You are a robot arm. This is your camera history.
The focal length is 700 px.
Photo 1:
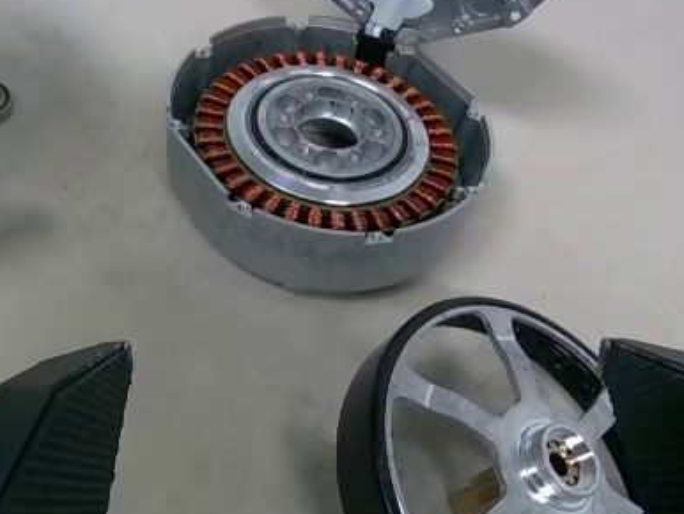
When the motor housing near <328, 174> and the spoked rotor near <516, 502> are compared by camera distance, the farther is the motor housing.
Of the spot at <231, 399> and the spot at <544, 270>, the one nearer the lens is the spot at <231, 399>.
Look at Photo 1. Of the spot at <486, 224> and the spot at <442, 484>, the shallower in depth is the spot at <442, 484>.
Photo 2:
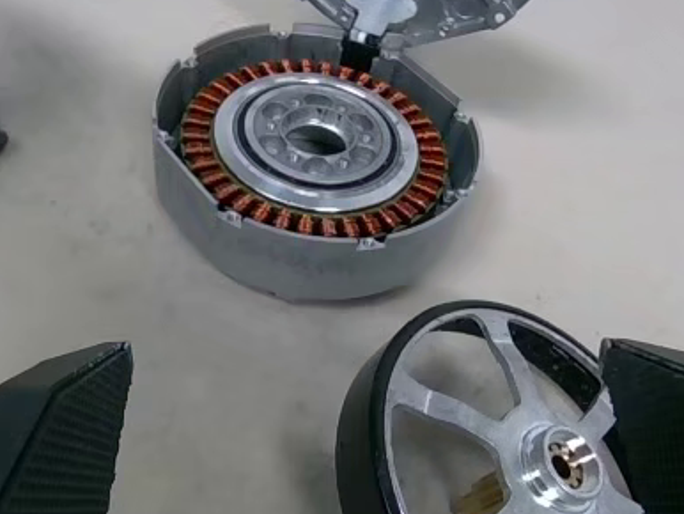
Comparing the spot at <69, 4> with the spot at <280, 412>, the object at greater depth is the spot at <69, 4>.
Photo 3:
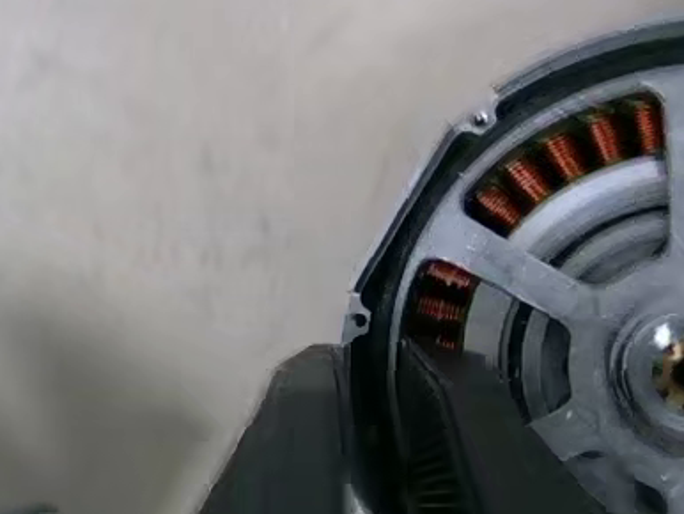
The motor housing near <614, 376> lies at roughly 90 mm from the camera.
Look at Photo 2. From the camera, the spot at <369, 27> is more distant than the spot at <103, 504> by 133 mm.
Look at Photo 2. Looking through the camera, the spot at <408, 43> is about 230 mm away.
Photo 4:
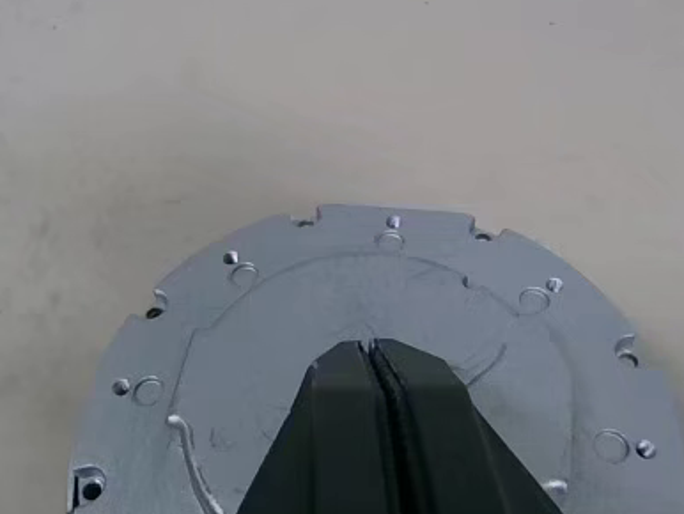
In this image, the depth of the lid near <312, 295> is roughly 119 mm.
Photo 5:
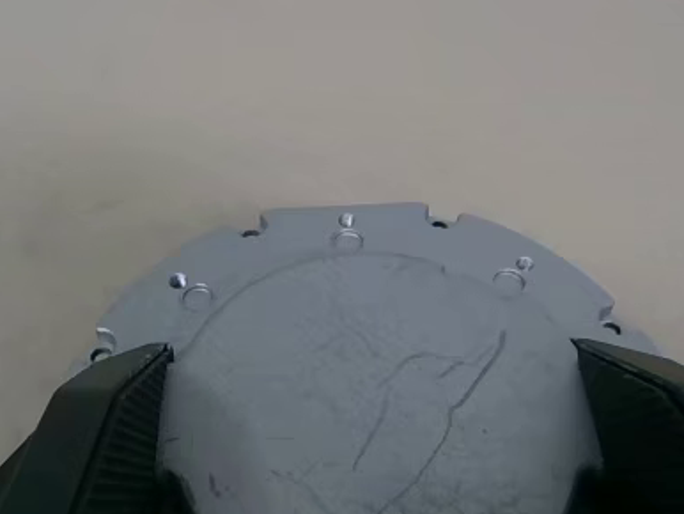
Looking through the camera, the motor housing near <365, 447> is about 87 mm away.
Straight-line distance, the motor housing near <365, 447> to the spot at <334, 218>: 44 mm.
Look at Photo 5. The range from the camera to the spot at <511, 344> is 99 mm.
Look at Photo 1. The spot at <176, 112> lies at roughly 202 mm from the camera.
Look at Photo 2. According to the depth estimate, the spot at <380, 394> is 133 mm from the camera.
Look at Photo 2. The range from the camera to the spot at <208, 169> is 180 mm.
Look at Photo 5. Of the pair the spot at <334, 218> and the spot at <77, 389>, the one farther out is the spot at <334, 218>.
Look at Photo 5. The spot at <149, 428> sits 85 mm from the camera.
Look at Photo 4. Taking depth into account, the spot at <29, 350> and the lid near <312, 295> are 77 mm apart.
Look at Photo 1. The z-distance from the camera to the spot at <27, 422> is 68 mm.
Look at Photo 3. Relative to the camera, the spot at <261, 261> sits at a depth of 150 mm.
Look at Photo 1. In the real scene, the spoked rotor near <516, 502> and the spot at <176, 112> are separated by 138 mm, point to point.
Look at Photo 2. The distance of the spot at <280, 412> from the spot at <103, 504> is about 79 mm.
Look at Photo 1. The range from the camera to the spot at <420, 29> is 227 mm.
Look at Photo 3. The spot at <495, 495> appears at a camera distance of 63 mm.
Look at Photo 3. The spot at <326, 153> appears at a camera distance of 148 mm.
